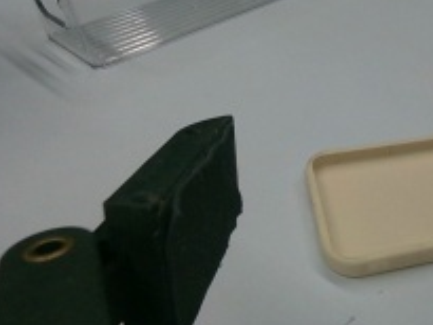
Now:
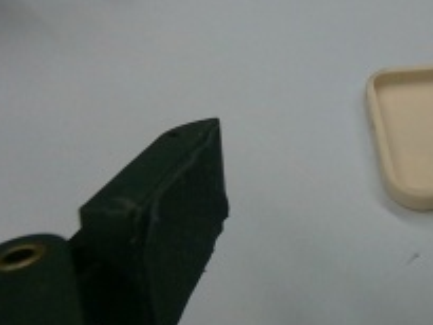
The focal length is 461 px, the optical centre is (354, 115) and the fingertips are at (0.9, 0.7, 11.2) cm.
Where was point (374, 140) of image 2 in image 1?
[314, 216]
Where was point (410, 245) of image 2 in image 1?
[347, 310]
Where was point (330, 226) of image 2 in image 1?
[273, 299]
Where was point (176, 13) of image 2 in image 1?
[132, 111]
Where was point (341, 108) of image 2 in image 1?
[283, 190]
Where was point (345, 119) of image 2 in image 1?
[287, 199]
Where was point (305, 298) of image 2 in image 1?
out of view
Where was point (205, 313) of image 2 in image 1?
out of view
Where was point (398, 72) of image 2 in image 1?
[334, 154]
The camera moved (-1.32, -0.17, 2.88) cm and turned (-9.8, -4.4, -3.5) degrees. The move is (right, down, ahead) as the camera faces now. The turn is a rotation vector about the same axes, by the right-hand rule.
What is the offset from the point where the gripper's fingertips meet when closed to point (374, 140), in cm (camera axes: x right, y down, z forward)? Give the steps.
In image 1: (314, 216)
Lens distortion: small
Corrected for the turn = (314, 216) rotated by (9.8, 4.4, 3.5) degrees = (346, 134)
Disparity in x = 346 - 374 = -28 px
Pixels from centre = 346 - 354 = -8 px
Depth = (focal length × move right - pixels from centre × move ahead) / disparity = (461 × (-1.32) - (-8) × 2.88) / (-28) = (-608.52 - (-23.04)) / (-28) = -585.48 / (-28) = 20.9 cm
Right of the camera = (x - centre x) × depth / focal length = (374 - 354) × 20.9 / 461 = 0.9 cm
Down from the camera = (y - centre y) × depth / focal length = (140 - 115) × 20.9 / 461 = 1.1 cm
From the fingertips = (right, down, depth) - fingertips = (0.9, 1.1, 20.9) - (0.9, 0.7, 11.2) = (0.0, 0.4, 9.7) cm
Would the fingertips close on that exact spot? no
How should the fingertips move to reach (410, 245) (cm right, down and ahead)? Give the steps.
In image 1: (347, 310)
Lens distortion: small
Corrected for the turn = (347, 310) rotated by (9.8, 4.4, 3.5) degrees = (373, 223)
Disparity in x = 373 - 410 = -37 px
Pixels from centre = 373 - 354 = 19 px
Depth = (focal length × move right - pixels from centre × move ahead) / disparity = (461 × (-1.32) - 19 × 2.88) / (-37) = (-608.52 - 54.72) / (-37) = -663.24 / (-37) = 17.9 cm
Right of the camera = (x - centre x) × depth / focal length = (410 - 354) × 17.9 / 461 = 2.2 cm
Down from the camera = (y - centre y) × depth / focal length = (245 - 115) × 17.9 / 461 = 5.0 cm
From the fingertips = (right, down, depth) - fingertips = (2.2, 5.0, 17.9) - (0.9, 0.7, 11.2) = (1.3, 4.3, 6.7) cm
Would the fingertips close on that exact spot? no
